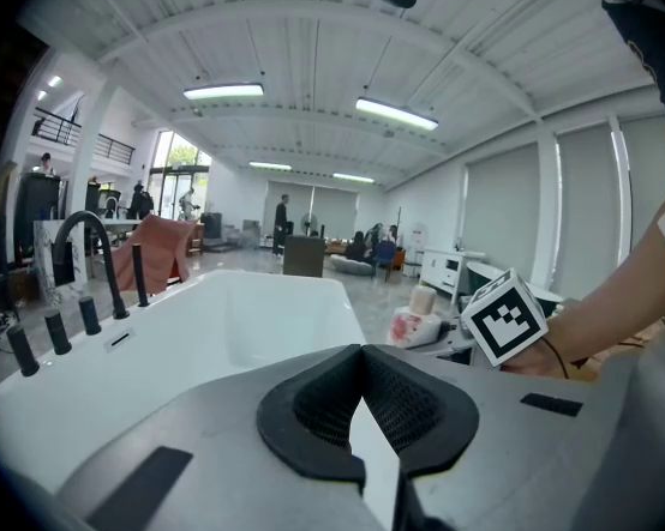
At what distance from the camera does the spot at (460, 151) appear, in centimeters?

roughly 246cm

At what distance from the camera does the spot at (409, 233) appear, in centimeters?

roughly 442cm

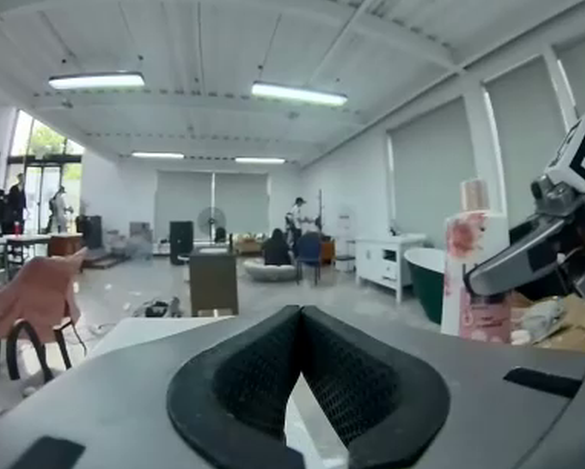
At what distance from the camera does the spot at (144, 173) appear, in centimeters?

roughly 482cm

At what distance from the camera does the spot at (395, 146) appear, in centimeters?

roughly 340cm

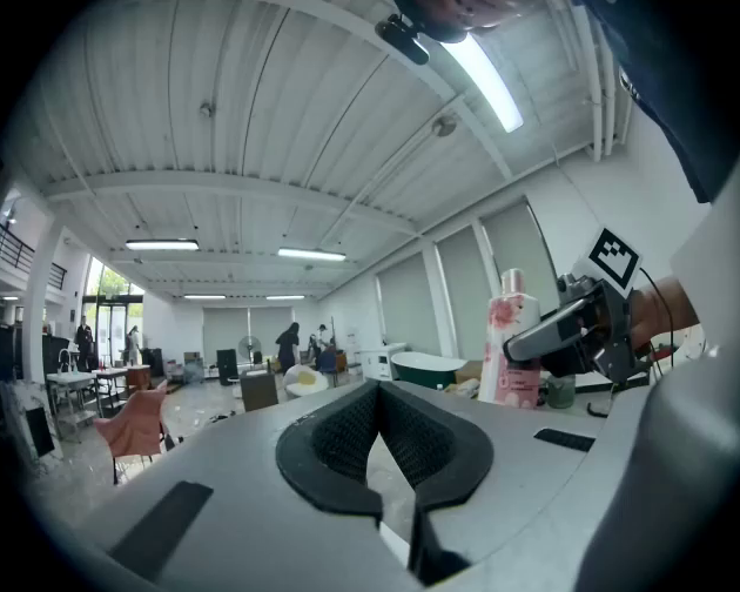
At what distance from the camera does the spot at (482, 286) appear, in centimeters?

roughly 246cm

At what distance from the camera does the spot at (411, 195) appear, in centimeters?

roughly 234cm

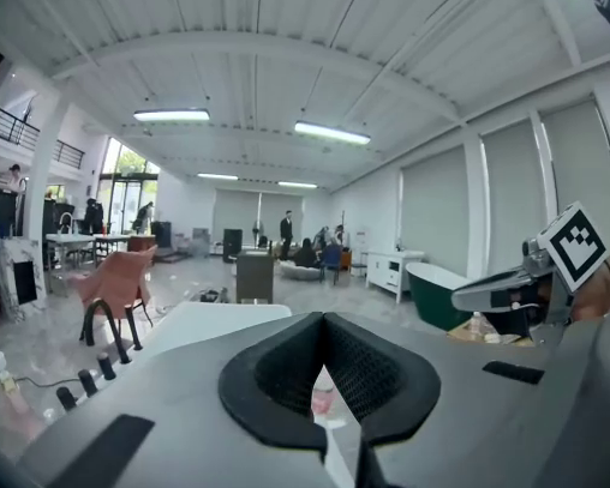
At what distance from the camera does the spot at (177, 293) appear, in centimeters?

roughly 258cm

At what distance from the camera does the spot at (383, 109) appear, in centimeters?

roughly 205cm

